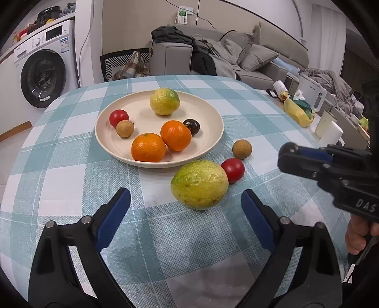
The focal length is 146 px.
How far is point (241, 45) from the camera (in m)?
1.107
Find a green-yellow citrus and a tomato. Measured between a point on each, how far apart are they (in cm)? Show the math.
Green-yellow citrus: at (199, 184), depth ≈ 11.4 cm
Tomato: at (233, 170), depth ≈ 15.4 cm
Gap in the image plane ≈ 4.1 cm
Depth gap = 15.4 - 11.4 = 4.0 cm
Distance = sqrt(gap in the image plane^2 + depth gap^2) = sqrt(4.1^2 + 4.0^2) = 5.7 cm
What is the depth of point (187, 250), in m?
0.110
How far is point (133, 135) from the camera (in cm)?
21.0
